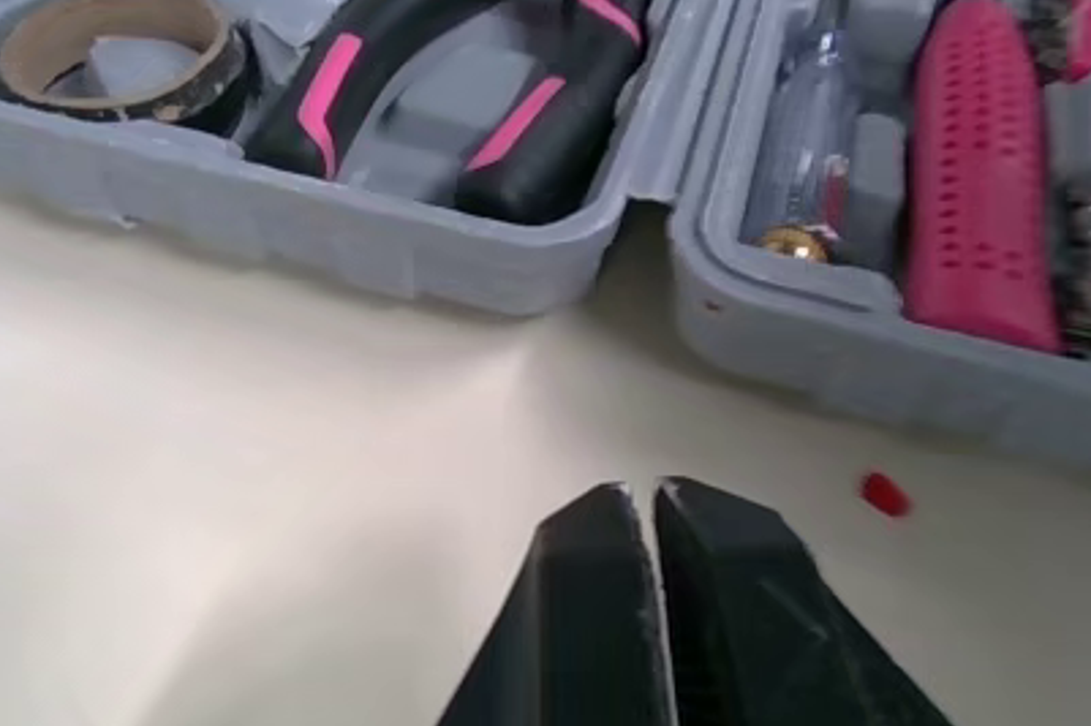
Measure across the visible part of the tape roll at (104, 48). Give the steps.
Actual size ≈ 4.2 cm
Endpoints: (5, 38), (251, 63)
Size in the image = sqrt((251 - 5)^2 + (63 - 38)^2) = 247 px
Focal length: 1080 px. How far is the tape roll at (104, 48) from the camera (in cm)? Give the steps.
Depth = focal length * actual size / size in the image = 1080 * 4.2 / 247 = 18.4 cm
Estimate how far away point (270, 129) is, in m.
0.169
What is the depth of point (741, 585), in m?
0.076
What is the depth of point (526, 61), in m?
0.200
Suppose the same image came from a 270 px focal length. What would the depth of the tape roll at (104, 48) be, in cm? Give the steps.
Depth = focal length * actual size / size in the image = 270 * 4.2 / 247 = 4.6 cm
